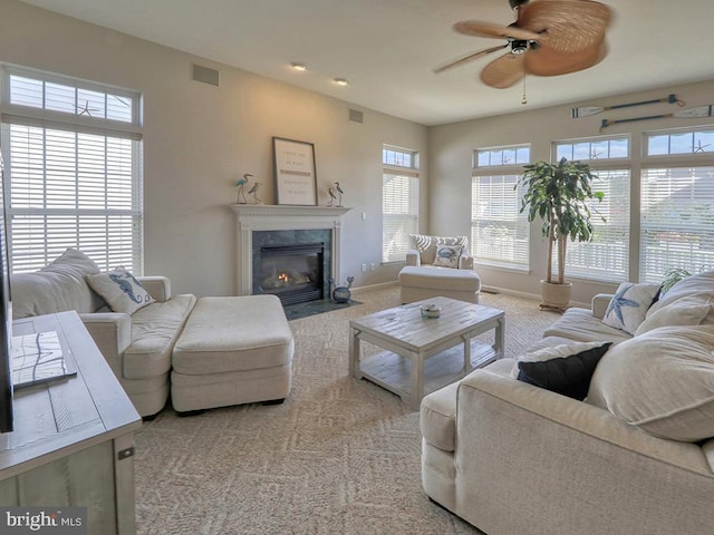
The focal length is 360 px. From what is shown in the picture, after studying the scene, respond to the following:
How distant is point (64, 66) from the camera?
307 centimetres

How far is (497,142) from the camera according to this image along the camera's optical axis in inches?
228

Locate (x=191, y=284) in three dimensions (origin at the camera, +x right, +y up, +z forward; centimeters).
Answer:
(-180, -19, 396)

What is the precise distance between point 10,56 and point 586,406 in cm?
437

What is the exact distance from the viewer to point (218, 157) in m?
4.06

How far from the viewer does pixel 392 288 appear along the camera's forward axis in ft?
20.1

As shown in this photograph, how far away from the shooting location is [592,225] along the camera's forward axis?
16.5ft

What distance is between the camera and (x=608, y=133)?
4.77 m

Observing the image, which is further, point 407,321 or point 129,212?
point 129,212

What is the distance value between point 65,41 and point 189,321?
2.64m

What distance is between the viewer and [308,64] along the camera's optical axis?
3.93 metres

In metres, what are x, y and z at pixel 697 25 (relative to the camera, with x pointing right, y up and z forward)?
(2.77, 1.97, 2.96)

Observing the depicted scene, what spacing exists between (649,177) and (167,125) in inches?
223

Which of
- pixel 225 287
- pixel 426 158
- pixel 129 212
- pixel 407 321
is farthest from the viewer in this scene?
pixel 426 158

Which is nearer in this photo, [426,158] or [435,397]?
[435,397]

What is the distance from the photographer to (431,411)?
1481 mm

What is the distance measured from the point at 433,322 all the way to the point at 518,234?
12.1ft

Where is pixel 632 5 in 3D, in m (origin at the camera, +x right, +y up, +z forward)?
(2.02, 1.93, 2.68)

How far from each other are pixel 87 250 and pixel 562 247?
5.40m

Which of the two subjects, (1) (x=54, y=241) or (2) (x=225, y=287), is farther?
(2) (x=225, y=287)

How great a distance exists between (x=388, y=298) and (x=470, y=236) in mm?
1999

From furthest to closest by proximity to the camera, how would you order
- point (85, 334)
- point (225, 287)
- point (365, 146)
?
point (365, 146)
point (225, 287)
point (85, 334)

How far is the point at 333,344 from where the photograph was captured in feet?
11.6
